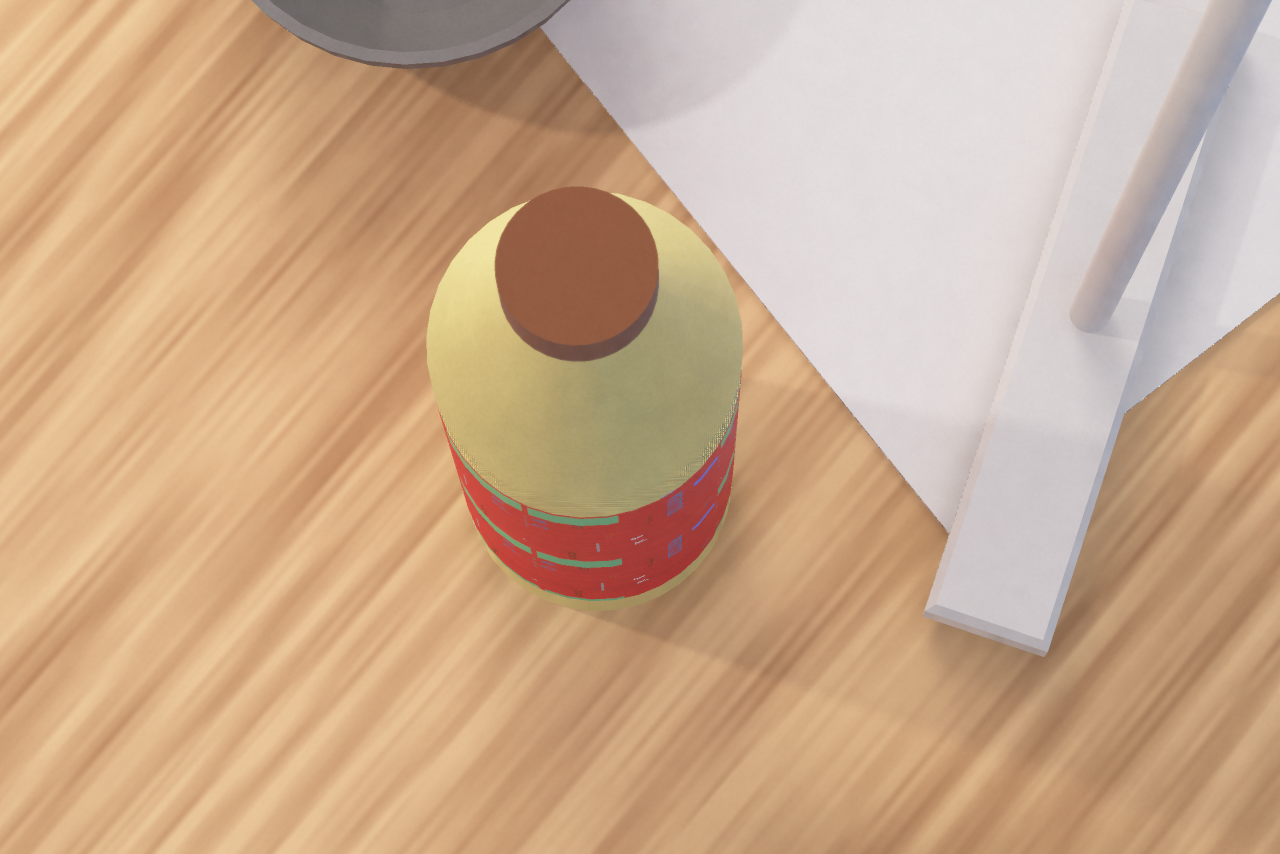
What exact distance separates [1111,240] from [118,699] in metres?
0.26

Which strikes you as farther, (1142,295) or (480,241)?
(1142,295)

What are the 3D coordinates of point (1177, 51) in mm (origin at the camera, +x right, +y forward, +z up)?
(129, 845, 90)

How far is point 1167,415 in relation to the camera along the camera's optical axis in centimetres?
84.0

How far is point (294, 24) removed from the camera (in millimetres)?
820

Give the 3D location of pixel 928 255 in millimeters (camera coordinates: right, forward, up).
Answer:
(69, 847, 41)

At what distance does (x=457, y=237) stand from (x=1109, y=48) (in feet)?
0.54

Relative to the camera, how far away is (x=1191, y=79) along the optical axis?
0.65m

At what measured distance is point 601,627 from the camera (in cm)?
83.1

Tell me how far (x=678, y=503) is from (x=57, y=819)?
0.19m

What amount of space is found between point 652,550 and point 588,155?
0.421ft

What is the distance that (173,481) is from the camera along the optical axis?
839mm

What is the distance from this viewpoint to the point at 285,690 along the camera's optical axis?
2.717 feet

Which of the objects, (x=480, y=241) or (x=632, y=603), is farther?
(x=632, y=603)

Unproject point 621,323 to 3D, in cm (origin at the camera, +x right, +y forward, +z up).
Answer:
(-0.3, 64.0, 1.9)

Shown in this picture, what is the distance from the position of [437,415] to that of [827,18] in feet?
0.45

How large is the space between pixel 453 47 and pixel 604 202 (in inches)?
7.25

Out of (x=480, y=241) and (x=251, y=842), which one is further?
(x=251, y=842)

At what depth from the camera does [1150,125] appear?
841 millimetres

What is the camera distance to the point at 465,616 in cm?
83.1

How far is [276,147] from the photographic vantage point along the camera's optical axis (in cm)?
85.6
